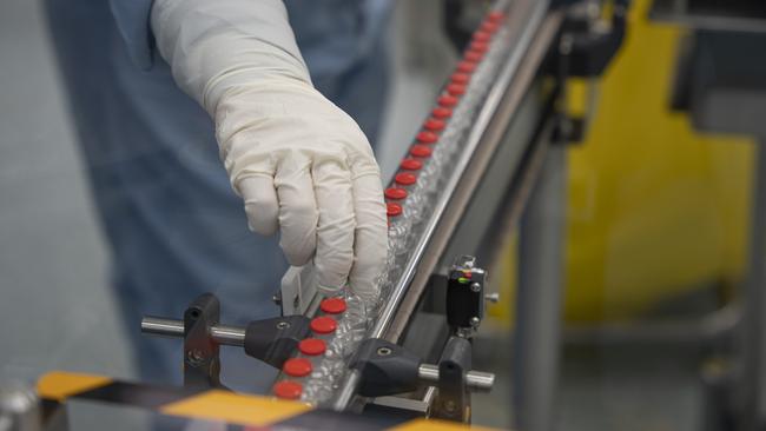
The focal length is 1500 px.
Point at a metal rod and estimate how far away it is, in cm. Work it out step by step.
Position in the image: (178, 331)
Edge pixels: (142, 324), (244, 337)
Span in pixels = sqrt((244 - 142)^2 + (337 - 324)^2) = 103 px
Real span ≈ 6.4 cm
Depth = focal length * real span / span in pixels = 1500 * 6.4 / 103 = 93.2 cm
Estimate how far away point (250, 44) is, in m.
1.000
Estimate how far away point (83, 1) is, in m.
1.307
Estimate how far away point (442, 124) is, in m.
1.191
